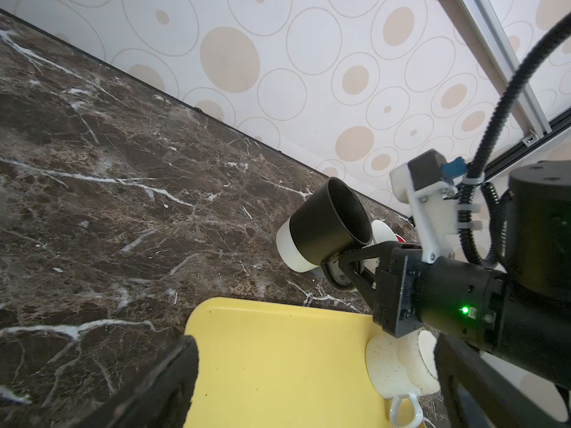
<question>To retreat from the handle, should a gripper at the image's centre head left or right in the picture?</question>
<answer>Left</answer>
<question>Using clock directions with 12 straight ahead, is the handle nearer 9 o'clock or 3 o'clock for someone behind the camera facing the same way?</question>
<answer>3 o'clock</answer>
